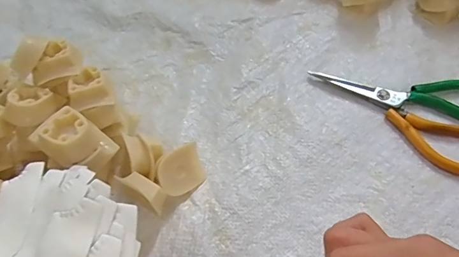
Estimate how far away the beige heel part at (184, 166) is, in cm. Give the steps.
Edge pixels: (158, 181), (200, 161)
Physical span ≈ 4.1 cm
Apparent span = √((200 - 158)² + (181 - 161)²) = 47 px
Focal length ≈ 390 px
Depth = focal length × physical span / apparent span = 390 × 4.1 / 47 = 34.0 cm
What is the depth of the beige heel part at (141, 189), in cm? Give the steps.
Edge pixels: (114, 175), (160, 214)
Physical span ≈ 5.1 cm
Apparent span = √((160 - 114)² + (214 - 175)²) = 60 px
Depth = focal length × physical span / apparent span = 390 × 5.1 / 60 = 33.1 cm
